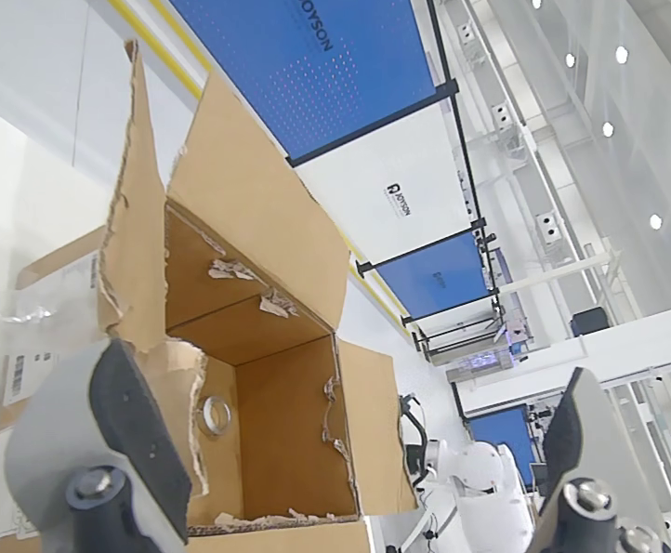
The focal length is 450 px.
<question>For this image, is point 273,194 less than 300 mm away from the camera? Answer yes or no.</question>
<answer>No.</answer>
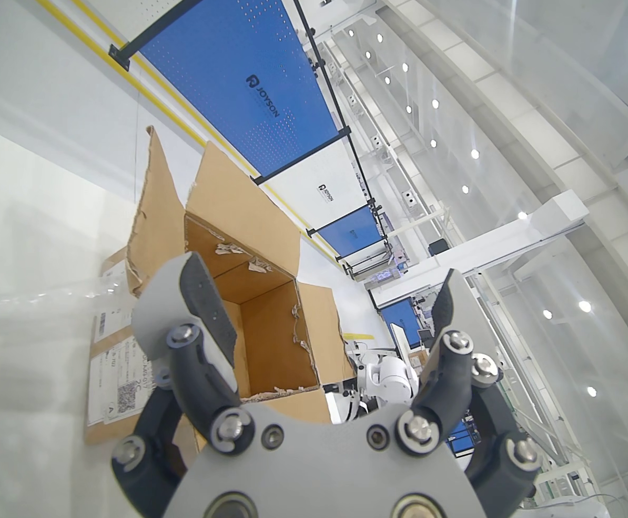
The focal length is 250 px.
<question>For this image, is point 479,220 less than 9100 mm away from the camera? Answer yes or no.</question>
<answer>Yes.</answer>
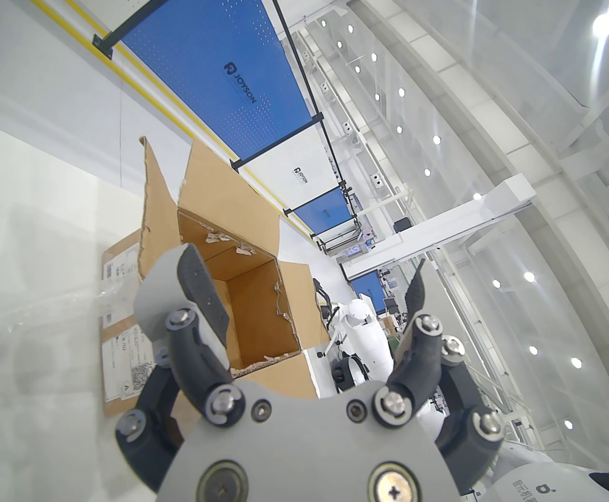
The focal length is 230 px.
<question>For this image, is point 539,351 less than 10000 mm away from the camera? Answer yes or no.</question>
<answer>Yes.</answer>
